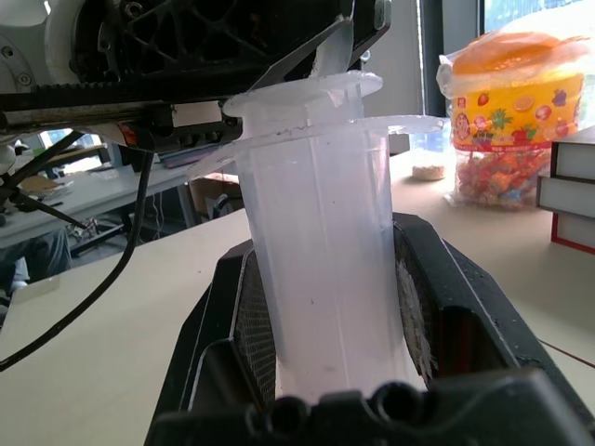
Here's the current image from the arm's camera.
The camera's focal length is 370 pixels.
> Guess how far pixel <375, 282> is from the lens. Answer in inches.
~3.2 inches
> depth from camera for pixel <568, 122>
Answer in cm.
~42.8 centimeters
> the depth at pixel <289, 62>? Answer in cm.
~8.6 centimeters
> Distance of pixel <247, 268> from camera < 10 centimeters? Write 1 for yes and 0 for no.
1
